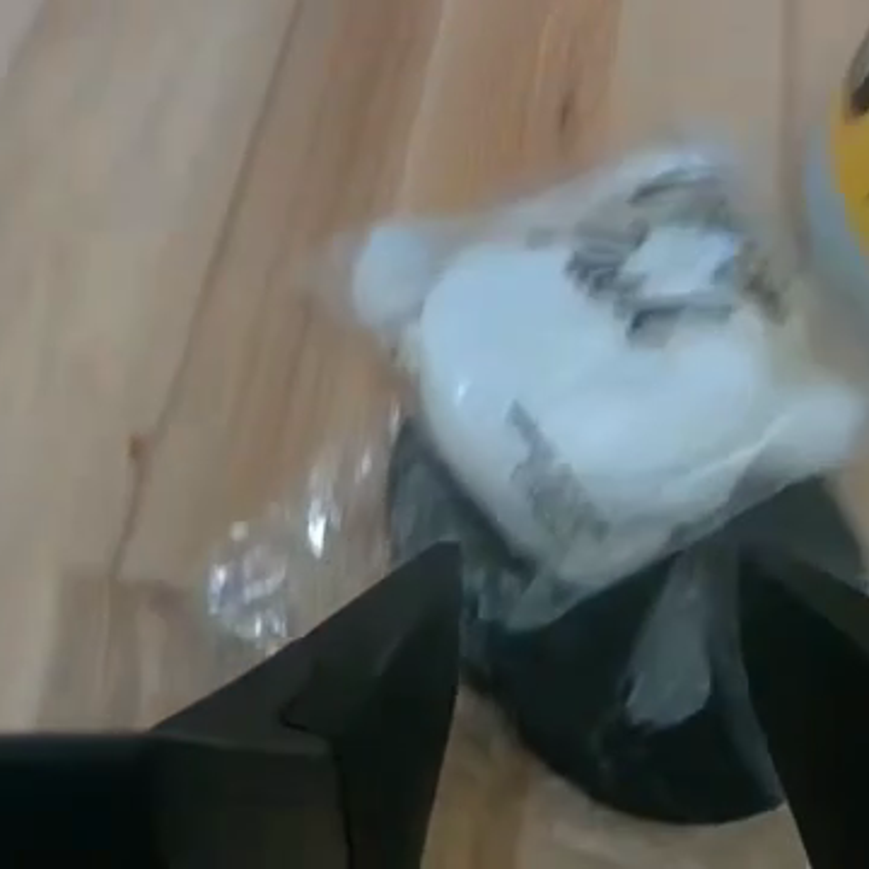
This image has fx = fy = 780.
The estimated depth of the black disc at <633, 689> from the camera is 12.4 cm.
The axial distance from the jaws to the white pack at <597, 411> is 1.8 cm.
In its own frame, the gripper should go toward the white pack at <597, 411> by 0.1 cm left and 1.9 cm up.
